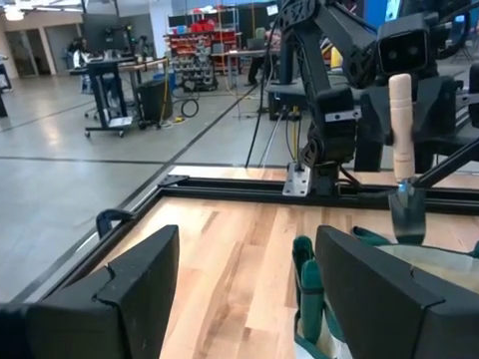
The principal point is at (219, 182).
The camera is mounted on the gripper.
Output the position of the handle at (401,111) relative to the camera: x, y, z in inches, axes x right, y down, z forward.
(6.3, -2.5, 11.1)

